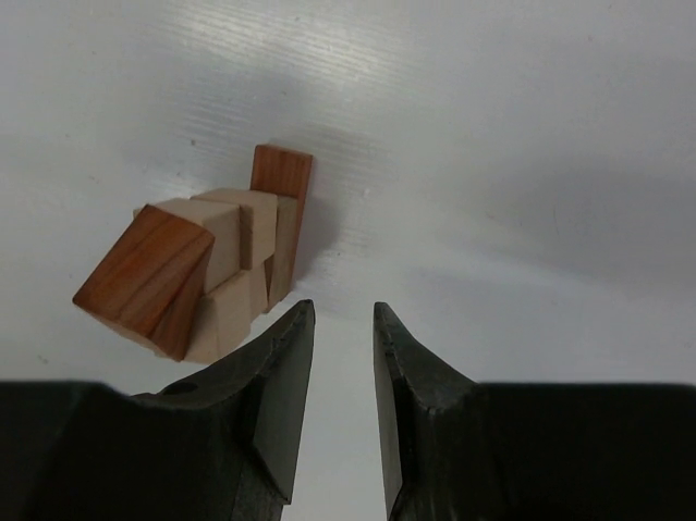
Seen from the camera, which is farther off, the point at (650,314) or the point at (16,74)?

The point at (16,74)

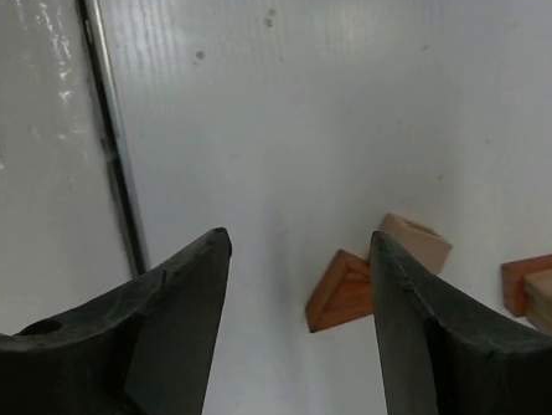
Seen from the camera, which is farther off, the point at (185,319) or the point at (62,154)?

The point at (62,154)

